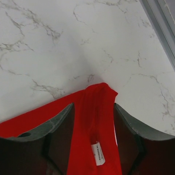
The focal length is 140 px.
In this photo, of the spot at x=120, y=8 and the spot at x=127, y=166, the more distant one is the spot at x=120, y=8.
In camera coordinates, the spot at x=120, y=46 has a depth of 0.196 m.
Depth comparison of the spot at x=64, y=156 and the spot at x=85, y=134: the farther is the spot at x=85, y=134.
